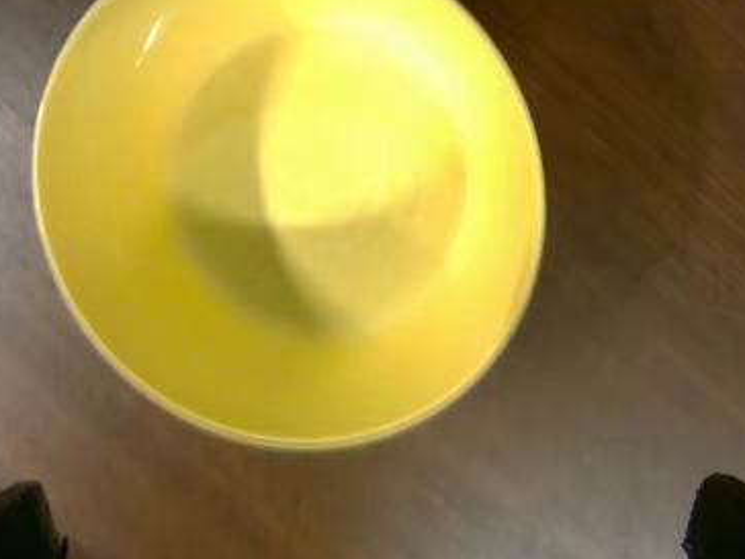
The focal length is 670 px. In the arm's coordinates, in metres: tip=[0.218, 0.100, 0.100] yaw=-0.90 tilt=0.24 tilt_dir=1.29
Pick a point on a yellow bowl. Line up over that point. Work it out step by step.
Yellow bowl: at (289, 168)
Where the gripper would land: (428, 308)
Error right in the picture ≈ -0.041 m
Error up in the picture ≈ 0.038 m
Picture right, in the arm's axes = (cos(yaw), sin(yaw)) = (cos(-0.90), sin(-0.90)) = (0.622, -0.783)
Picture up, in the arm's axes = (-sin(yaw), cos(yaw)) = (0.783, 0.622)
Move = error right × picture right + error up × picture up = -0.041 × (0.622, -0.783) + 0.038 × (0.783, 0.622) = (0.004, 0.056) m
Goal = tip + move = (0.218, 0.100) + (0.004, 0.056) = (0.222, 0.156) m
Length of the move = √(0.004² + 0.056²) = 0.056 m
Lined up before moving (within 0.02 m)? 0.056 ≥ 0.02, so no
